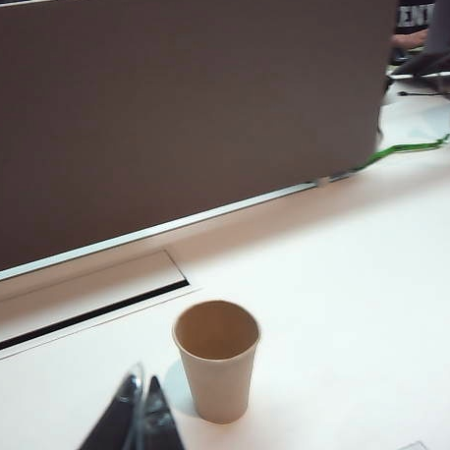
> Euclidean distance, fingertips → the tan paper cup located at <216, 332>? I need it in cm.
Around 34.2 cm to the tan paper cup located at <216, 332>.
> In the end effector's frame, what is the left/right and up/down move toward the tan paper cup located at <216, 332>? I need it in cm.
The alignment correction needed for the tan paper cup located at <216, 332> in the gripper's own frame is 3.8 cm right and 22.5 cm down.
